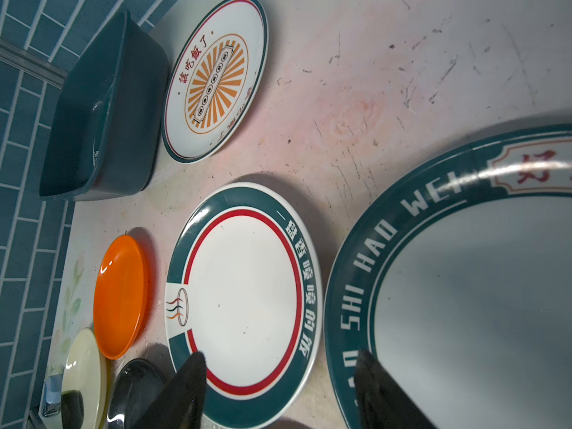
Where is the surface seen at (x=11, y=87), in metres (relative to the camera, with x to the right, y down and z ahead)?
(-0.627, -0.271, 0.536)

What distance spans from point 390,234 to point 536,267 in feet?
0.208

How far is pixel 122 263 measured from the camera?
1.109 feet

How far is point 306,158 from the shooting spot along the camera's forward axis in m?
0.201

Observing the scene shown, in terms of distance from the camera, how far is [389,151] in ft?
0.542

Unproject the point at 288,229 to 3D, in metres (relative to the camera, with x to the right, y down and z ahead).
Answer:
(0.001, 0.012, 0.184)

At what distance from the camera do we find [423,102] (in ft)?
0.523

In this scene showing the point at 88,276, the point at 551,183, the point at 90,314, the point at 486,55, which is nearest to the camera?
the point at 551,183

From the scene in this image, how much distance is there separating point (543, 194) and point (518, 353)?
0.227 ft

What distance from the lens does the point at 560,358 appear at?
0.347 feet

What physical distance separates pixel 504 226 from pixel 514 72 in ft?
0.260

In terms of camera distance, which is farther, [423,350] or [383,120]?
[383,120]

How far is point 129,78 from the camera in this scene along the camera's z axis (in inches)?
12.14

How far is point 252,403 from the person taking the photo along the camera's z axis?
174 mm

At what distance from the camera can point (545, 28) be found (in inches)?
5.26

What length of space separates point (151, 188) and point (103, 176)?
6.4cm

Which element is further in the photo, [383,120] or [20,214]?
[20,214]
